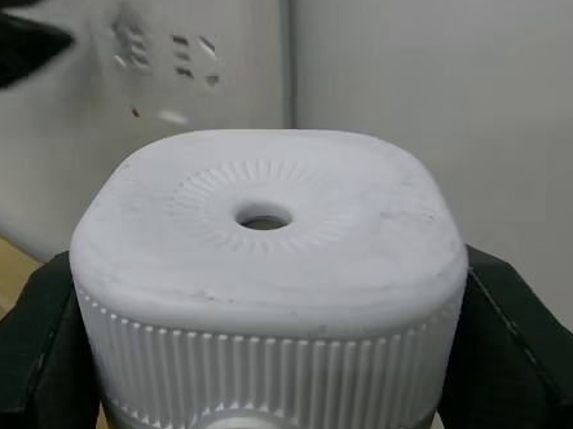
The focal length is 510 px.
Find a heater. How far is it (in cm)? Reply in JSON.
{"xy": [265, 301], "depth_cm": 5.9}
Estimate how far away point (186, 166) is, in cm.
9.1
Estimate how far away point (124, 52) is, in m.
0.24
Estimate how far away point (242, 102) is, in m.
0.20
